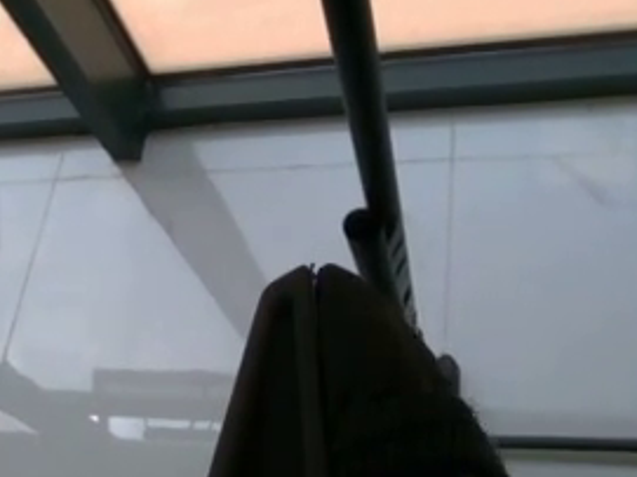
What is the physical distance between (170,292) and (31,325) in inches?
10.63

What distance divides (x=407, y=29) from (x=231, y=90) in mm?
313

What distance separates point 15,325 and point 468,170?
2.750ft

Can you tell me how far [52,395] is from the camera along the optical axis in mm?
1284

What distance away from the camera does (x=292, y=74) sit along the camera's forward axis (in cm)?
134.0

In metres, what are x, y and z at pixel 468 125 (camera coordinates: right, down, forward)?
(0.245, -0.184, 1.327)

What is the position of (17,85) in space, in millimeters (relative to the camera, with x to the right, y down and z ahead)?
(-563, -285, 1421)

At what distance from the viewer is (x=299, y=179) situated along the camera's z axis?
134.7cm

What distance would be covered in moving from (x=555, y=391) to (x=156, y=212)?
72.9 cm

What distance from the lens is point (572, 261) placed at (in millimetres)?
1208

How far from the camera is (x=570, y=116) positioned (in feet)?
4.270

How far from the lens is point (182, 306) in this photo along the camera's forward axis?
130.0 cm

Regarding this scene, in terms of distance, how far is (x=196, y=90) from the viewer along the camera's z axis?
54.47 inches

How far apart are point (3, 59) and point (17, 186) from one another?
23.8 cm

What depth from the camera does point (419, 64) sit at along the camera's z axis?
130.4cm

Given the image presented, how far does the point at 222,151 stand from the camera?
4.563 ft

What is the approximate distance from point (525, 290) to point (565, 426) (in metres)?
0.213

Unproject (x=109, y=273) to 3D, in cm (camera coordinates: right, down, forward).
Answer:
(-37.5, 6.3, 134.8)
